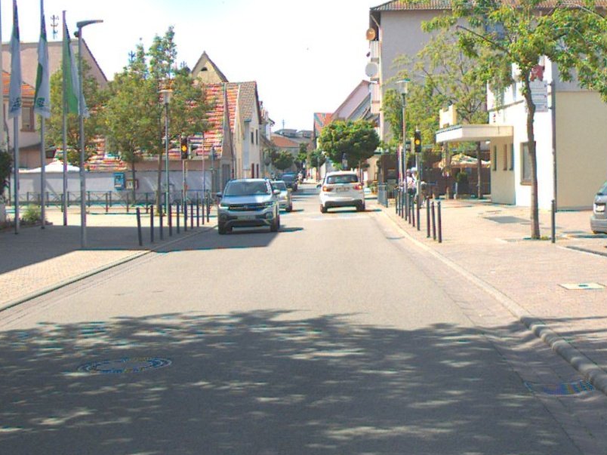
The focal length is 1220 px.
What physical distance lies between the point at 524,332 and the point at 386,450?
5.19 metres

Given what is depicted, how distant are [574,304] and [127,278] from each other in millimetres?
7784

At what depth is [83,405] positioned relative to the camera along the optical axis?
326 inches

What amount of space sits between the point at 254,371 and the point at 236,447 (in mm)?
2576

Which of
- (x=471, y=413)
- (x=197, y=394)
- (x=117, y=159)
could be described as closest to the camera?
(x=471, y=413)

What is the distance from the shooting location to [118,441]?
707cm

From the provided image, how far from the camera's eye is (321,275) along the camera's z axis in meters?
17.4

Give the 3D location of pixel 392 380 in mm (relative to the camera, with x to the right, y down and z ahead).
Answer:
(647, 1063, 8872)

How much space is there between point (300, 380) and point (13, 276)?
11.1 metres

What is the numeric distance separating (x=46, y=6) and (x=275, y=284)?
25.2 metres

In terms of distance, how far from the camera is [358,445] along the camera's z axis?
6815 millimetres

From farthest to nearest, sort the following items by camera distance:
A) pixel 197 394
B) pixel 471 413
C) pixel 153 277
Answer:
1. pixel 153 277
2. pixel 197 394
3. pixel 471 413

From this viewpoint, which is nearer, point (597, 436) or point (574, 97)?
point (597, 436)

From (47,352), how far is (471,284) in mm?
6899

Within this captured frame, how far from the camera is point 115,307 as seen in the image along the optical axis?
1435 cm

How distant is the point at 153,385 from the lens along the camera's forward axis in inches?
354

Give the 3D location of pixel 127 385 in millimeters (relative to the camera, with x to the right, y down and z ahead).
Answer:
(-1265, 1091, 9040)

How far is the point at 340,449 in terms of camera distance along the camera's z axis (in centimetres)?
679

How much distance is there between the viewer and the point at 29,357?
1074cm

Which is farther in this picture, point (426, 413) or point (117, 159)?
point (117, 159)

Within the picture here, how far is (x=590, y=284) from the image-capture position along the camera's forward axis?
592 inches

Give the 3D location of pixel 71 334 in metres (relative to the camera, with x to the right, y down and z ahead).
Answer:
(-2.23, 0.98, 12.08)

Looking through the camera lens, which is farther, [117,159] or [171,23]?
[117,159]
